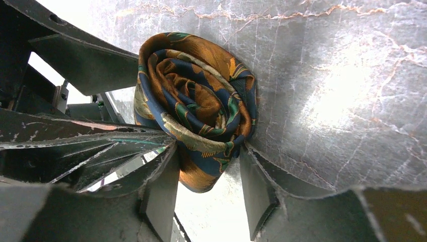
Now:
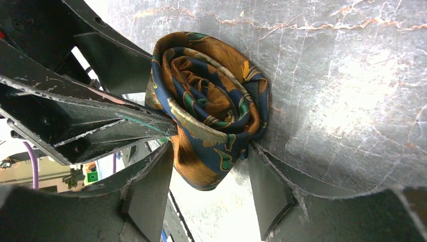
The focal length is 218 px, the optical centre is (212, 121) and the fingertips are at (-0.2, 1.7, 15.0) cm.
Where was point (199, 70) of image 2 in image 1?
[183, 71]
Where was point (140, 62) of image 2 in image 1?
[118, 62]
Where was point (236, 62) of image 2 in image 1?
[222, 59]
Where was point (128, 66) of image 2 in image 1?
[103, 67]
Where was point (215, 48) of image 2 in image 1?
[198, 47]
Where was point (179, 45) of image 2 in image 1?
[161, 47]
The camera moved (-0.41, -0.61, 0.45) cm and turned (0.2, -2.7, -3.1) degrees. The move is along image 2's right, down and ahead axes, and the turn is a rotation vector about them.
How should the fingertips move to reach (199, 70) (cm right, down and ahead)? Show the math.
Match in image 1: (183, 71)
Lens distortion: small
Corrected for the turn = (183, 71) rotated by (-0.2, 2.7, 3.1) degrees = (196, 71)
Disparity in x = 196 - 199 = -3 px, too small to triangulate
Depth by eye ≈ 14.9 cm
Right of the camera = (x - centre x) × depth / focal length = (199 - 212) × 14.9 / 218 = -0.9 cm
Down from the camera = (y - centre y) × depth / focal length = (70 - 121) × 14.9 / 218 = -3.5 cm
From the fingertips = (right, down, depth) - fingertips = (-0.9, -3.5, 14.9) - (-0.2, 1.7, 15.0) = (-0.7, -5.2, -0.1) cm
Would the fingertips close on that exact spot? no
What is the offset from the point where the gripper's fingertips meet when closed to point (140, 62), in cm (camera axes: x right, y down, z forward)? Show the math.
Match in image 1: (118, 62)
Lens distortion: small
Corrected for the turn = (118, 62) rotated by (-0.2, 2.7, 3.1) degrees = (133, 59)
Disparity in x = 133 - 140 = -7 px, too small to triangulate
Depth by eye ≈ 17.5 cm
Right of the camera = (x - centre x) × depth / focal length = (140 - 212) × 17.5 / 218 = -5.8 cm
Down from the camera = (y - centre y) × depth / focal length = (62 - 121) × 17.5 / 218 = -4.7 cm
From the fingertips = (right, down, depth) - fingertips = (-5.8, -4.7, 17.5) - (-0.2, 1.7, 15.0) = (-5.6, -6.4, 2.5) cm
Would the fingertips close on that exact spot? no
